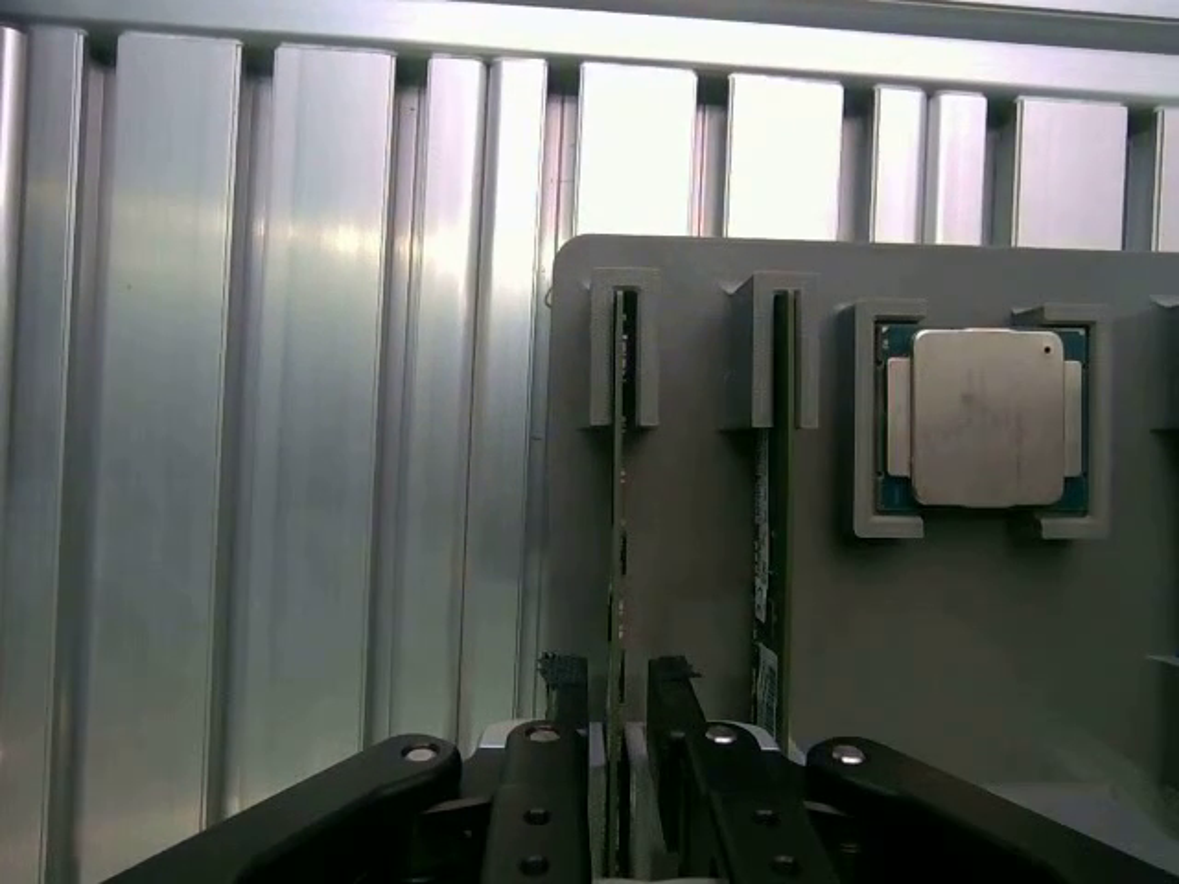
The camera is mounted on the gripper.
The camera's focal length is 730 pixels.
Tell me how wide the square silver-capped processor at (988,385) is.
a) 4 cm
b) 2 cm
a) 4 cm
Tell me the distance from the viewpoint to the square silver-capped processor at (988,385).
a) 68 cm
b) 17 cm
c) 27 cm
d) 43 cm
b) 17 cm
